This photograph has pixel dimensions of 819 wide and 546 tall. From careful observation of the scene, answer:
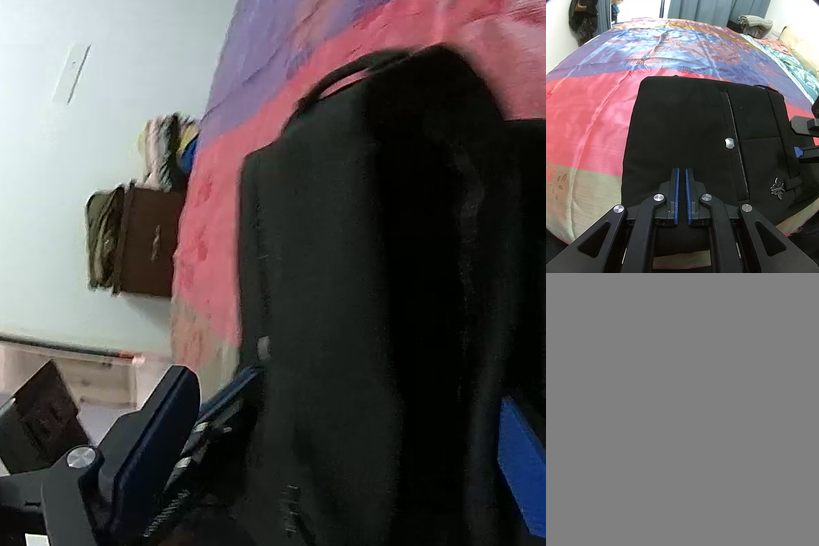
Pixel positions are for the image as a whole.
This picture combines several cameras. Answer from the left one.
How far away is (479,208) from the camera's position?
0.109 m

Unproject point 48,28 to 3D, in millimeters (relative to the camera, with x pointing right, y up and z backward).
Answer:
(-1222, 1236, -1667)

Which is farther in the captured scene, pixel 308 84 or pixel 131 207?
pixel 131 207

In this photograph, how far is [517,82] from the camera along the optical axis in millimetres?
123

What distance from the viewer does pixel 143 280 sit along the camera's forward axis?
159.9 centimetres

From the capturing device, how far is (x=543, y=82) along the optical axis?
0.112 m

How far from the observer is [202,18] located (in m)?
1.980

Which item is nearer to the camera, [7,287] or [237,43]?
[237,43]

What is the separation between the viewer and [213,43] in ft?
6.654

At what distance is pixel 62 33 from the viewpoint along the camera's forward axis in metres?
1.700

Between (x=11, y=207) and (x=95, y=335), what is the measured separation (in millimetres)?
746

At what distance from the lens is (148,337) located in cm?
200.6

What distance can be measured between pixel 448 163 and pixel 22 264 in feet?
6.746

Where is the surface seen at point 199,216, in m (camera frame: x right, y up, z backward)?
(-0.112, 0.084, -0.616)

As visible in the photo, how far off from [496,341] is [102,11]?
239.1 centimetres

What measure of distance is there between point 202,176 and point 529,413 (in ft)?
2.041

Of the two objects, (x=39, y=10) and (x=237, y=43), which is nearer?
(x=237, y=43)
